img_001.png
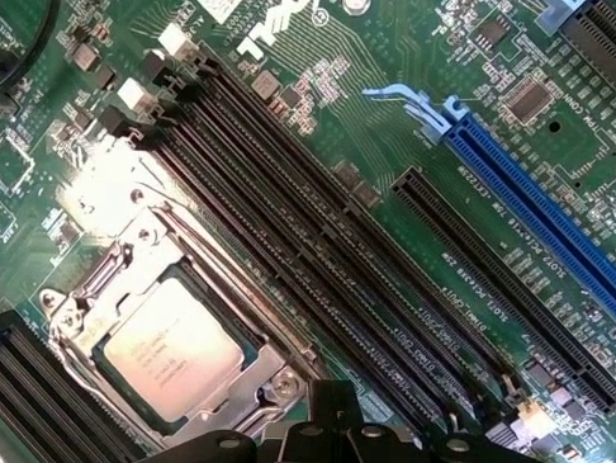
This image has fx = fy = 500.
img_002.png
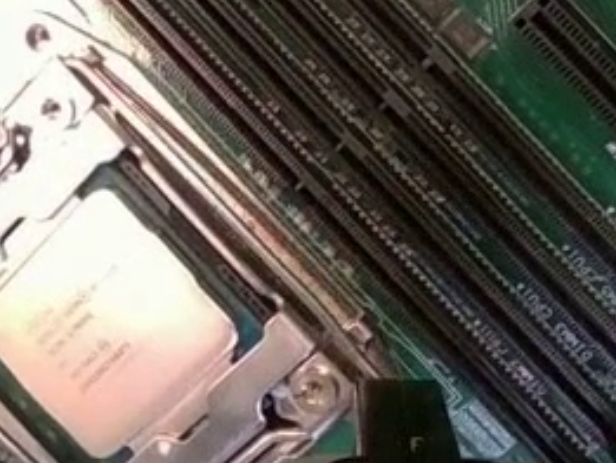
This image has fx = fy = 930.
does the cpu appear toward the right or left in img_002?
left
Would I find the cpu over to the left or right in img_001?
left
